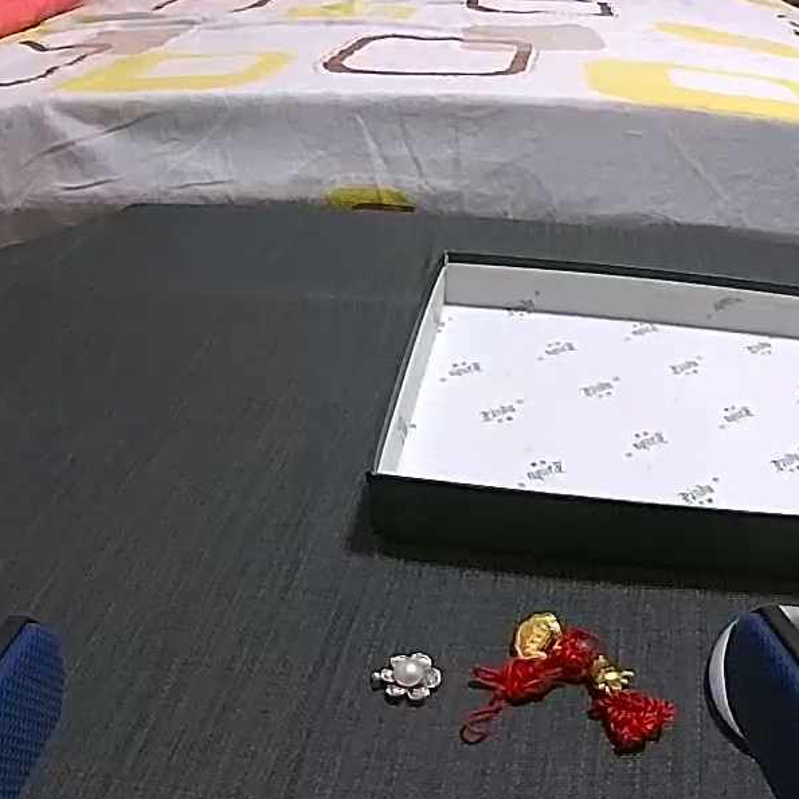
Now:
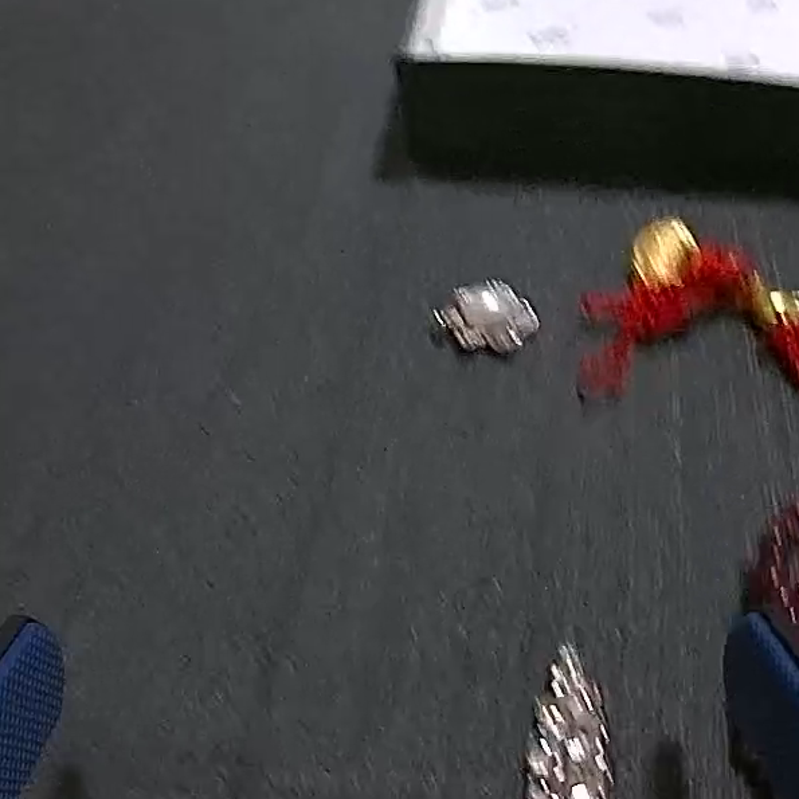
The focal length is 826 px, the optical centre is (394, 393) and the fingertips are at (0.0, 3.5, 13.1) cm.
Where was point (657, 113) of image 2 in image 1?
[553, 524]
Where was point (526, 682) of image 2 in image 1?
out of view
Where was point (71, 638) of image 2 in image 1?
out of view
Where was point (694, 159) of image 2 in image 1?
[584, 550]
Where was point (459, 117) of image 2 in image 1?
[411, 514]
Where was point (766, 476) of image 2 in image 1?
[574, 797]
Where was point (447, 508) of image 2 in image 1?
out of view
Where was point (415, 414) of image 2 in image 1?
[355, 736]
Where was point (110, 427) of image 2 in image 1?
[153, 716]
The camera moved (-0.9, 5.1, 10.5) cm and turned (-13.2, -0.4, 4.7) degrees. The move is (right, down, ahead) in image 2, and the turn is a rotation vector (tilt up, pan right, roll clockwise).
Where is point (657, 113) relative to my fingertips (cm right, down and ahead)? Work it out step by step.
Match in image 1: (553, 524)
Lens distortion: too large to triangulate
Depth by eye ≈ 21.9 cm
Right of the camera ≈ 7.5 cm
Down from the camera ≈ -8.0 cm
From the fingertips = (right, down, depth) - fingertips = (7.5, -8.0, 21.9) - (0.0, 3.5, 13.1) = (7.5, -11.5, 8.8) cm
Would the fingertips close on that exact spot? no
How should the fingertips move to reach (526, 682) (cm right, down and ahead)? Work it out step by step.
Match in image 1: out of view, so can't triangulate
Depth by eye ≈ 13.7 cm
Right of the camera ≈ 2.3 cm
Down from the camera ≈ 5.1 cm
From the fingertips = (right, down, depth) - fingertips = (2.3, 5.1, 13.7) - (0.0, 3.5, 13.1) = (2.3, 1.6, 0.6) cm
Would the fingertips close on that exact spot? maybe
